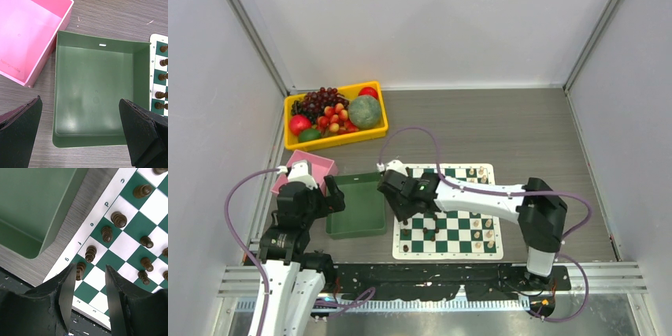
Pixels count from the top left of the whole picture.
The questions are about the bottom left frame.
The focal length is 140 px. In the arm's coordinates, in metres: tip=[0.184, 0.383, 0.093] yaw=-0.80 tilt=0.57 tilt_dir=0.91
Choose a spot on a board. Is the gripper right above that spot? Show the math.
Board: pixel (155, 206)
Where the gripper would land: (93, 254)
Error right in the picture: about 0.087 m
Error up in the picture: about 0.066 m
Picture right, in the arm's axes = (cos(yaw), sin(yaw)) = (cos(-0.80), sin(-0.80)) = (0.697, -0.717)
Picture up, in the arm's axes = (-sin(yaw), cos(yaw)) = (0.717, 0.697)
Move = error right * picture right + error up * picture up = 0.087 * (0.697, -0.717) + 0.066 * (0.717, 0.697) = (0.108, -0.016) m
Goal = tip + move = (0.184, 0.383) + (0.108, -0.016) = (0.292, 0.367) m
Length of the move = sqrt(0.108^2 + (-0.016)^2) = 0.109 m
Lined up (within 0.02 m)? 0.109 >= 0.02, so no
